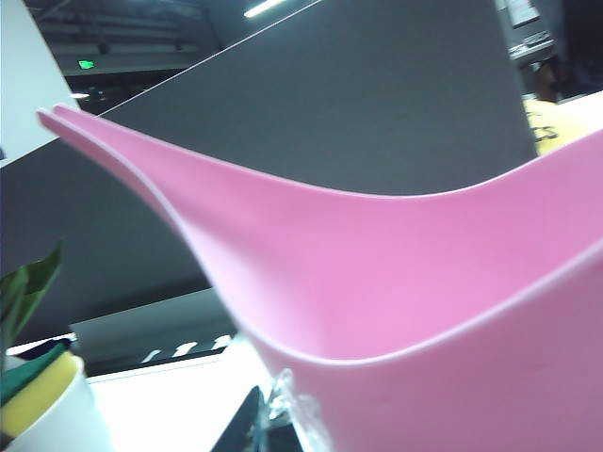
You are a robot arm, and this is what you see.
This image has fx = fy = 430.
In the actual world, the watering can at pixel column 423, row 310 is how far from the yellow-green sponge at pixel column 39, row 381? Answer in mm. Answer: About 250 millimetres apart.
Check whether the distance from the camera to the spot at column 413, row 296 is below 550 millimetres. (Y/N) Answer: Y.
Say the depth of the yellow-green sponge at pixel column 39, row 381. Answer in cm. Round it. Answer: The yellow-green sponge at pixel column 39, row 381 sits about 28 centimetres away.
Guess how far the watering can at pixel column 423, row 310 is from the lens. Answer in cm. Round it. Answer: 22 centimetres.
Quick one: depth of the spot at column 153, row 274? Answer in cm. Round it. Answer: Maybe 70 centimetres.
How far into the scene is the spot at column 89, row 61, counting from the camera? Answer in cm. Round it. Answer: Looks like 314 centimetres.
